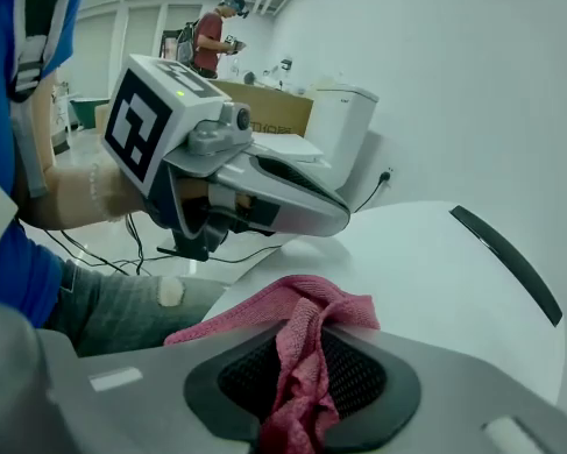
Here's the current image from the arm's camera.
1. How far from the spot at (x=392, y=179) is the table located at (x=458, y=278)?
about 60.8 cm
2. Which is nearer to the camera, would you say: the table located at (x=458, y=278) or the spot at (x=204, y=272)?
the table located at (x=458, y=278)
3. Give me the depth of the spot at (x=467, y=226).
about 22.5 cm
4. Less than 90 cm between the lens and the spot at (x=410, y=186)?
yes
